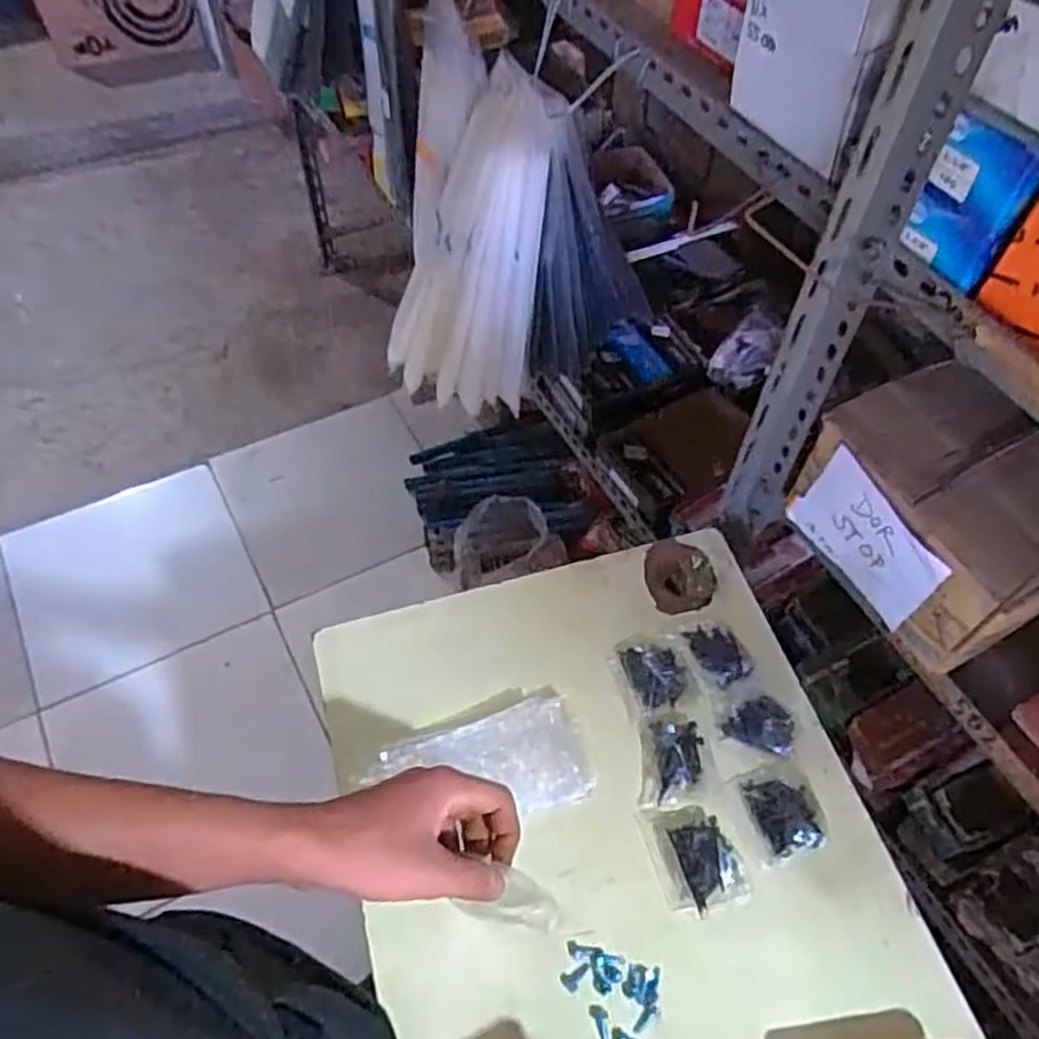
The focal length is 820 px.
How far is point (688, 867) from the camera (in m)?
0.62
